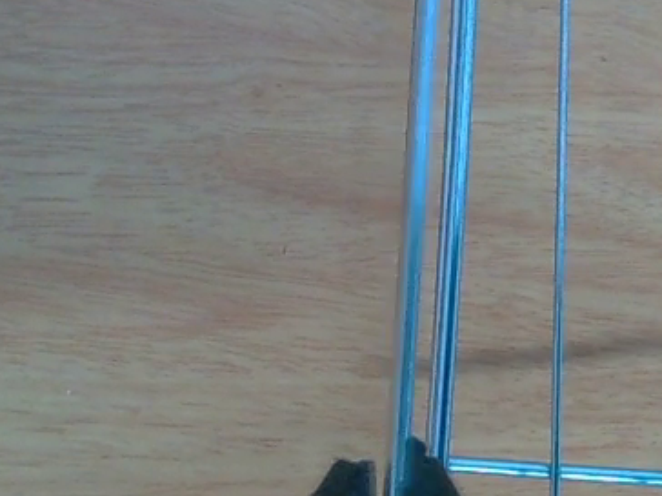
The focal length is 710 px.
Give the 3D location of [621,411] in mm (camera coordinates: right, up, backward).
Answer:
(81, -46, -193)

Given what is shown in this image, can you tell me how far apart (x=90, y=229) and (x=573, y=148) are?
0.135 m

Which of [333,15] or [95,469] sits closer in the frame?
[95,469]

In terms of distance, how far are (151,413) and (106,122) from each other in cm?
7.2

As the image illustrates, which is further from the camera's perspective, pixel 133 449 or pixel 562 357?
pixel 562 357

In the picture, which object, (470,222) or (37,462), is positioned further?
(470,222)

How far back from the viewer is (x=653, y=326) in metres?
0.199

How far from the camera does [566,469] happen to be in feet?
0.611

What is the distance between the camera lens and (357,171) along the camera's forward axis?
0.191 m

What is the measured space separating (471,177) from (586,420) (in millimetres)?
74

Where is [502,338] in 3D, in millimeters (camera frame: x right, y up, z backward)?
(47, -25, -191)

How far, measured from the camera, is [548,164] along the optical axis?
20.2 centimetres

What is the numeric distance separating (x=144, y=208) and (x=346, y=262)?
52 mm

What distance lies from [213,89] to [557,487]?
13.8cm

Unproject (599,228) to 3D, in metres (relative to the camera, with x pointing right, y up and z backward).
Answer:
(0.078, 0.006, -0.202)

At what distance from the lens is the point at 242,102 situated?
0.188 metres

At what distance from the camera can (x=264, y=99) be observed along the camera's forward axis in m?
0.190

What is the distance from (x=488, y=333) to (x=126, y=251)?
0.314 feet

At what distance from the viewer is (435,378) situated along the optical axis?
0.600ft

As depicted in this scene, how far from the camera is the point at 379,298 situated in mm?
186

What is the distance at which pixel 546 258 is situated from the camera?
0.646 ft
